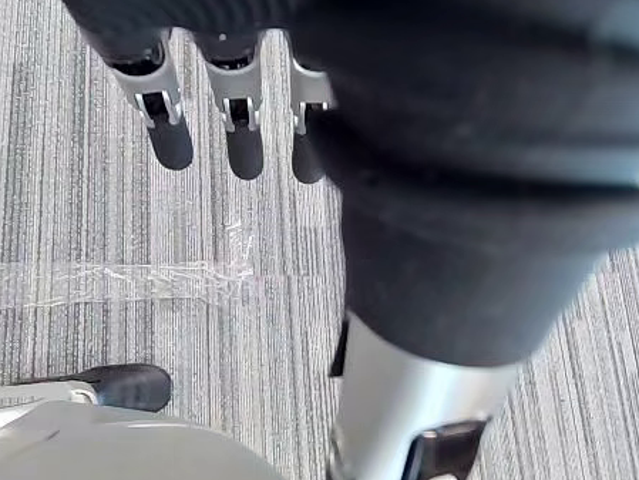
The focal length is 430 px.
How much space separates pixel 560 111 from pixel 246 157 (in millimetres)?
165

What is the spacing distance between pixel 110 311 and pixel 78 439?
1.419ft

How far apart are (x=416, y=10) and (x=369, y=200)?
0.78 inches

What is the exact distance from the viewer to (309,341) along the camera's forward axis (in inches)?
24.53

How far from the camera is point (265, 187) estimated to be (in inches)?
25.47

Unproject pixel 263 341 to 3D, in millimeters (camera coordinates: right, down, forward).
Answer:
(-77, 140, 598)

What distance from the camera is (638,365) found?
2.877 ft

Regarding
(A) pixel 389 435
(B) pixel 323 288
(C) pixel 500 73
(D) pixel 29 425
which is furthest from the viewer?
(B) pixel 323 288

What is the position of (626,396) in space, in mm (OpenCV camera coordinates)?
(578, 295, 843)

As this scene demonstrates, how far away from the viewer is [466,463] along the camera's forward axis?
2.98 inches

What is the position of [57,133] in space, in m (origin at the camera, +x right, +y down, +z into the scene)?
(-0.343, -0.140, 0.559)

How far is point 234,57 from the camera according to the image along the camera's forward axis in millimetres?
119

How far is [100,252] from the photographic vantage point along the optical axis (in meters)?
0.55

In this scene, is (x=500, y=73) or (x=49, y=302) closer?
(x=500, y=73)

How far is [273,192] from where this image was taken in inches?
25.60

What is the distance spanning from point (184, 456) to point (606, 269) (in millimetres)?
981

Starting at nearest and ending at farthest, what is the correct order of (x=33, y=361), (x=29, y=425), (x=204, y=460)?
(x=204, y=460)
(x=29, y=425)
(x=33, y=361)

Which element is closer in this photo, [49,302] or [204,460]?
[204,460]

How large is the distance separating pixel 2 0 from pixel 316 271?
0.56 metres

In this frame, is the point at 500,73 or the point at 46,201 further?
the point at 46,201

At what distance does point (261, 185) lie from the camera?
25.39 inches

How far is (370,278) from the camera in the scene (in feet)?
0.18

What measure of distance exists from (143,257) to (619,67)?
1.915ft
